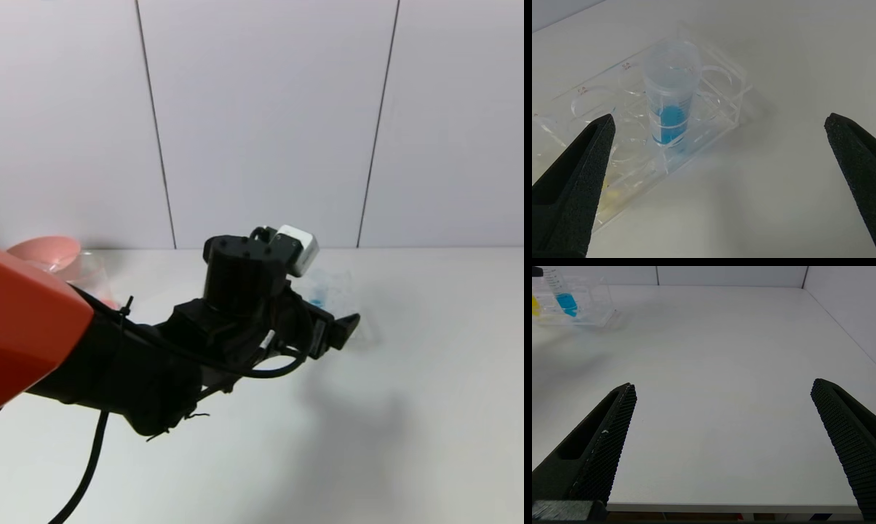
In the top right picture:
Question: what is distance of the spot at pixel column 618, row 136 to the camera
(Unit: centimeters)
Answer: 25.6

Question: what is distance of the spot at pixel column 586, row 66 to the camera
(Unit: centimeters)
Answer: 30.4

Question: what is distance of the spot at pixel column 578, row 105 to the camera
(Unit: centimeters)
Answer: 27.6

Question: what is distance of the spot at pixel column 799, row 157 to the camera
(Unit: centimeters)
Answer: 25.1

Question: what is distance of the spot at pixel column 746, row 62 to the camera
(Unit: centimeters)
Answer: 31.5

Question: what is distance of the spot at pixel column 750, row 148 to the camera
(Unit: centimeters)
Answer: 25.5

